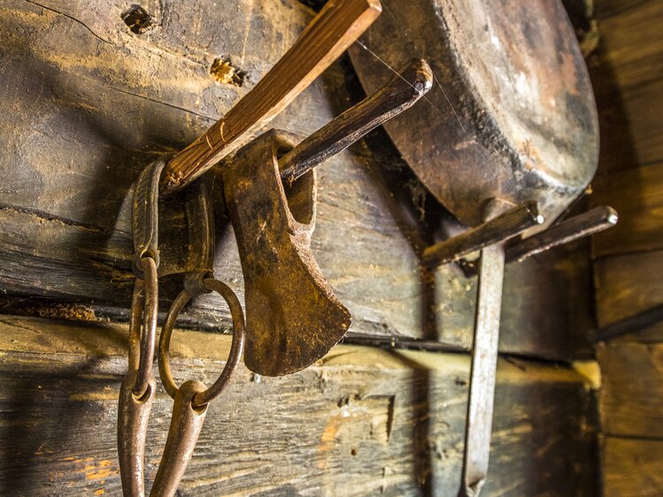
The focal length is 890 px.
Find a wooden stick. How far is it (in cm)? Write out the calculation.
Location: (483, 235)
Edge pixels: (422, 262), (538, 211)
Span in pixels = sqrt((538 - 422)^2 + (262 - 211)^2) = 127 px
Actual span: about 10.8 cm
Depth = focal length * actual span / span in pixels = 890 * 10.8 / 127 = 75.7 cm
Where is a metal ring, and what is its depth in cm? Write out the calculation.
Location: (147, 324)
Edge pixels: (138, 397), (149, 257)
Span in pixels = sqrt((149 - 138)^2 + (397 - 257)^2) = 140 px
Actual span: about 8.7 cm
Depth = focal length * actual span / span in pixels = 890 * 8.7 / 140 = 55.3 cm
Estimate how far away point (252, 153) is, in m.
0.627
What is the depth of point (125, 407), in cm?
54.6
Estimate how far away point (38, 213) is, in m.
0.577
